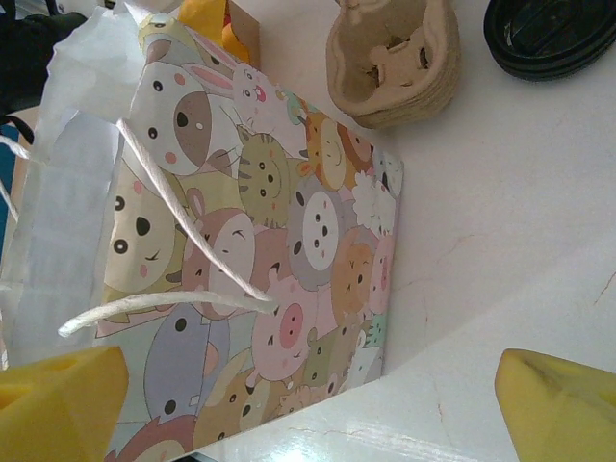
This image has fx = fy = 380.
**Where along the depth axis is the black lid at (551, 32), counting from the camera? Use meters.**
0.281 meters from the camera.

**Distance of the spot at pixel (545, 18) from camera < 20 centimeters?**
no

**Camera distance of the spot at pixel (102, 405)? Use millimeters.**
It's about 85 millimeters away.

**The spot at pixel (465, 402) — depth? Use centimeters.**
Its depth is about 30.4 centimeters.

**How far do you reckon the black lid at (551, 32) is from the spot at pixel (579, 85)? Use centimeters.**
Looks like 4.6 centimeters.

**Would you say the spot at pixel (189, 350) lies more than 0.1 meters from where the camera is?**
yes

